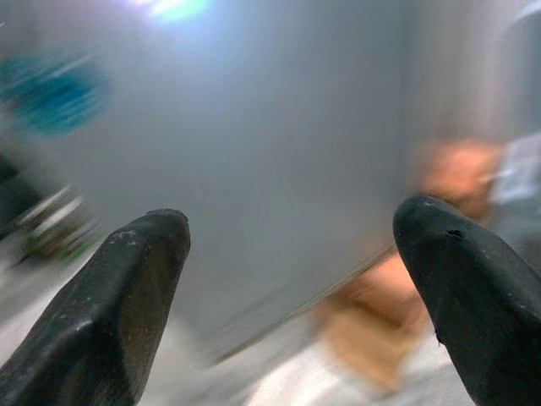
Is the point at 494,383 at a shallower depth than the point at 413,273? Yes.
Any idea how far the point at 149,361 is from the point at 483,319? About 67 mm apart.
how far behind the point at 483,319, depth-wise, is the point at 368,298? About 783 mm further away.
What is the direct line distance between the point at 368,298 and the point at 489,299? That's roughly 836 mm.
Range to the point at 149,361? The depth is 73 mm.
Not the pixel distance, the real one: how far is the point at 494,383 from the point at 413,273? ~32 mm
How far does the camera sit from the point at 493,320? About 60 mm.
